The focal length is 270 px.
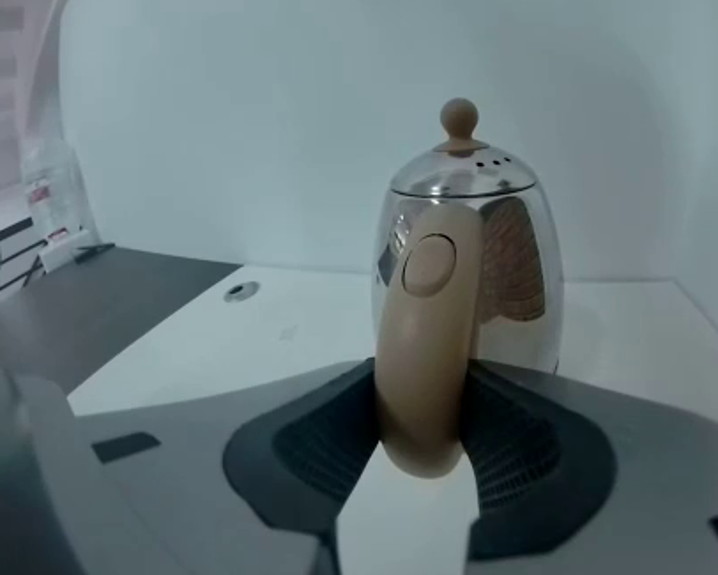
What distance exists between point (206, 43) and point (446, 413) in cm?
62.7

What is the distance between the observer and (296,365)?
30.5 cm

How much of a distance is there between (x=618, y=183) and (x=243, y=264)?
675 mm

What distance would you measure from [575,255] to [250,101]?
0.553m

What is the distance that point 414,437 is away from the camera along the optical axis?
9.6 centimetres

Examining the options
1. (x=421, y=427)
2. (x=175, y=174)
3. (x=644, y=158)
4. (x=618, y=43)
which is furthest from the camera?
(x=175, y=174)

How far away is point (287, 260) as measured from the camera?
512 millimetres

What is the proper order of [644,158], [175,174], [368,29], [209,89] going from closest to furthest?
[644,158], [368,29], [209,89], [175,174]

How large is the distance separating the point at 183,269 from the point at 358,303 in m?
0.487

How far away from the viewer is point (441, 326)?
0.092m

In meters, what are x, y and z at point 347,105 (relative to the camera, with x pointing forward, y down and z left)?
(0.306, -0.241, 0.025)

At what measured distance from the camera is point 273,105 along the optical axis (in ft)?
1.158

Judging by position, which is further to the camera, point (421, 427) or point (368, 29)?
point (368, 29)

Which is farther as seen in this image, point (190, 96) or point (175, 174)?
point (175, 174)

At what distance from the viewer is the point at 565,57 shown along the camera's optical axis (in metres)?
0.161

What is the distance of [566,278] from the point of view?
0.301 meters

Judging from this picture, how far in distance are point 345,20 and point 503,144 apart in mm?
268

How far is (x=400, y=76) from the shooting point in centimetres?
25.7

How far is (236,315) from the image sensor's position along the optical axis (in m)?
0.409

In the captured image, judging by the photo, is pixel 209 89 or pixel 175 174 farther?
pixel 175 174

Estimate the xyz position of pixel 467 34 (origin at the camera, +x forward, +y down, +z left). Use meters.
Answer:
(0.195, -0.283, -0.112)

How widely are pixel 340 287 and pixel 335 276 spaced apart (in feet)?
0.125

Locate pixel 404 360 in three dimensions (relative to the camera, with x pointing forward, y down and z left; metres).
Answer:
(0.095, 0.026, -0.015)
